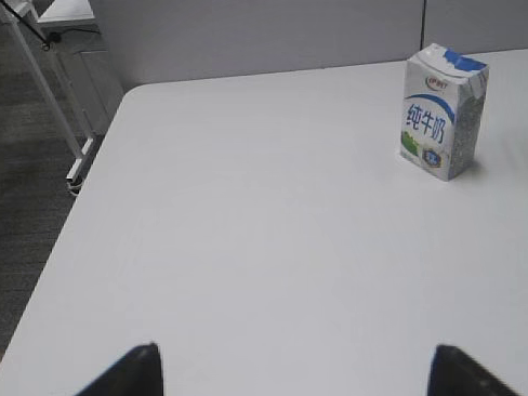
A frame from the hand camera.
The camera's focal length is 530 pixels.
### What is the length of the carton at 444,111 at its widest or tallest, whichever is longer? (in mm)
110mm.

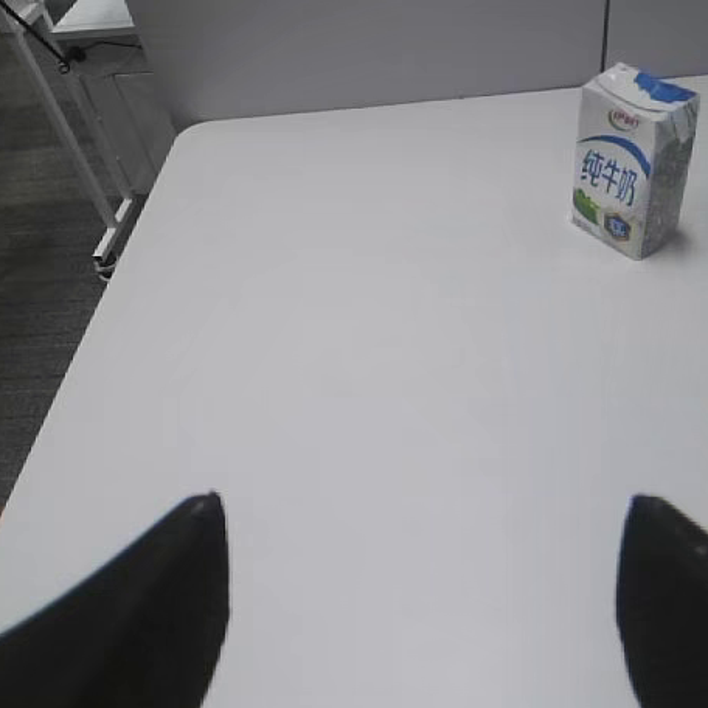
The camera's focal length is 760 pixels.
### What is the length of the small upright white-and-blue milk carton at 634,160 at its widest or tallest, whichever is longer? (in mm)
110mm.

